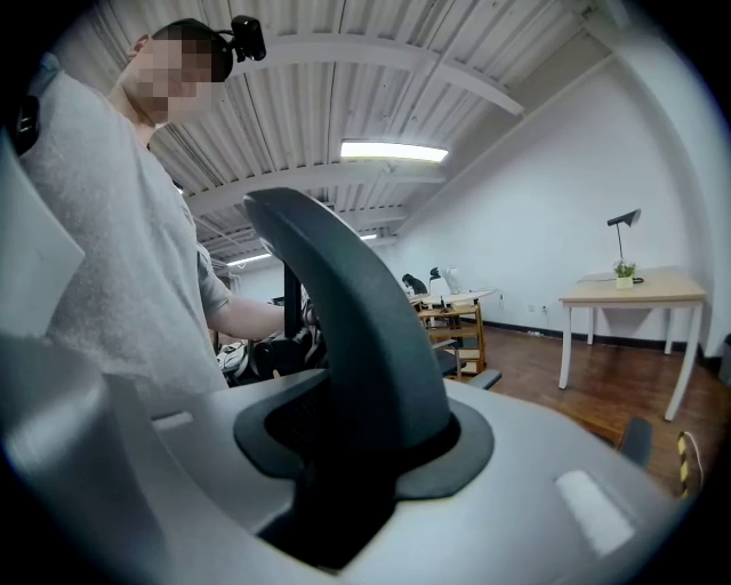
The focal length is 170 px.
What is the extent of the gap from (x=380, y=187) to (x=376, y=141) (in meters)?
1.938

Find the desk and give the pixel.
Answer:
[628,291]

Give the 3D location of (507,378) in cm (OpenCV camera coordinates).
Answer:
(129.7, 85.5, 122.5)

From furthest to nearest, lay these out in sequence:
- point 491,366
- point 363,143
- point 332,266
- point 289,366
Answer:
point 491,366
point 363,143
point 289,366
point 332,266

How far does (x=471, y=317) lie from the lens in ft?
9.710

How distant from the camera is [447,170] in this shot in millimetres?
2480

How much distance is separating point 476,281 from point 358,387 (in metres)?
3.222

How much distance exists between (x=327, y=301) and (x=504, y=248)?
9.274 ft

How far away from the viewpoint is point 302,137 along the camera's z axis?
1.560 meters

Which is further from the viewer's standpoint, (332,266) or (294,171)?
(294,171)

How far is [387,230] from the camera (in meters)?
5.021

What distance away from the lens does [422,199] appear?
11.136ft

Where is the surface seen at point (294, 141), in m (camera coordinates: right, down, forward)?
(-0.871, -1.717, 1.570)

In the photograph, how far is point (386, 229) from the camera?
5.008 metres

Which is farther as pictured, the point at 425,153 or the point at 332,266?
the point at 425,153

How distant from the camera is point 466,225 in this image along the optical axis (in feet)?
8.604

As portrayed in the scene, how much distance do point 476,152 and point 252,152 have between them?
2.950 m

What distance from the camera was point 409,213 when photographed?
401.7 cm
